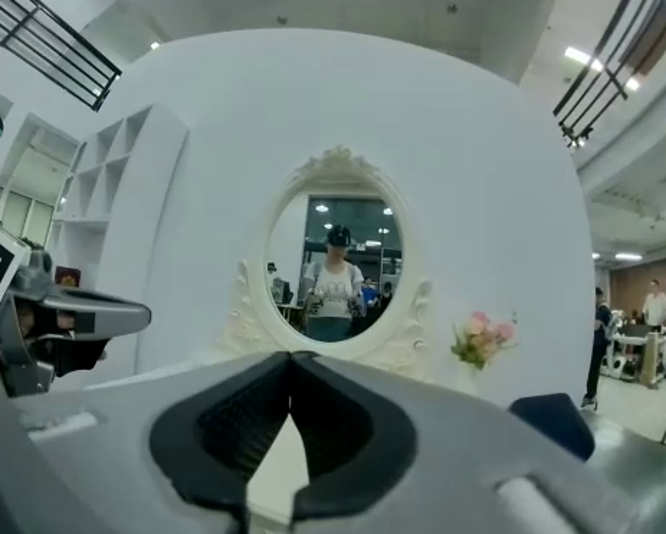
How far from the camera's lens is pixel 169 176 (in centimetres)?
84.1

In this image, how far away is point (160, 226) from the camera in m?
0.815

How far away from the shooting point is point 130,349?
2.387 ft

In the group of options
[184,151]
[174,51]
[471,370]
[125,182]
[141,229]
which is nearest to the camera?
[471,370]

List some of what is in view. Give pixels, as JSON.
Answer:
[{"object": "mirror", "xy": [337, 261]}]

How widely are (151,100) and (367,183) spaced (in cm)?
184.4

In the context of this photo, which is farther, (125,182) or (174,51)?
(174,51)

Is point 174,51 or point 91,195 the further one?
point 174,51

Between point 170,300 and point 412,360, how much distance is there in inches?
36.11

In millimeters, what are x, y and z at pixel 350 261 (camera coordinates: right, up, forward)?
(58, 18, 725)

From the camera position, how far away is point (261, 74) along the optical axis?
88.3 centimetres

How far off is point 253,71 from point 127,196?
0.991 m

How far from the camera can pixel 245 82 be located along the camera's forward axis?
886mm

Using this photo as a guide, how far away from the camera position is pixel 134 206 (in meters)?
0.684

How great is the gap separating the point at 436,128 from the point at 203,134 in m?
1.089

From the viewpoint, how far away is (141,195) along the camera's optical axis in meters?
0.711

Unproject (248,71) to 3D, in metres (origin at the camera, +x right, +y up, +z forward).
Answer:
(-0.454, 1.148, 0.906)

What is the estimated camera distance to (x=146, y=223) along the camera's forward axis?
0.759 metres
